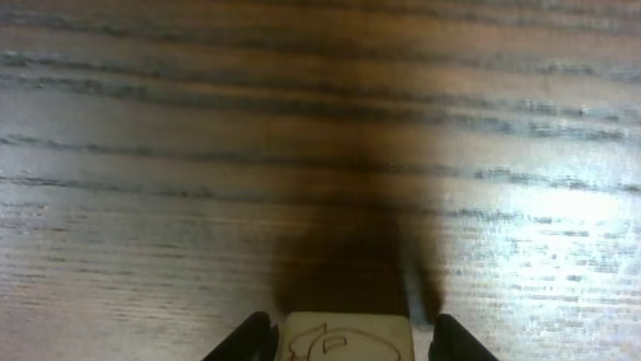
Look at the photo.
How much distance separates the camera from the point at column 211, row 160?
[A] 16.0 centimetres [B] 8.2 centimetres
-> [B]
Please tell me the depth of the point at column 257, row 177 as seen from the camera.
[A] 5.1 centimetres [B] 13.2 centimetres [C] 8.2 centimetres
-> [C]
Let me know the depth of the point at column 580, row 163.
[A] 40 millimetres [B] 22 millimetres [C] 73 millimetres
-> [C]
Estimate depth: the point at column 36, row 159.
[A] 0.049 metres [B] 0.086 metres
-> [B]
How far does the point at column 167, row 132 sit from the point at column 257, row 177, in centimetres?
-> 1.9 centimetres
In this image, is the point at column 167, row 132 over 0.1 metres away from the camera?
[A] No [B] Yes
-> [A]
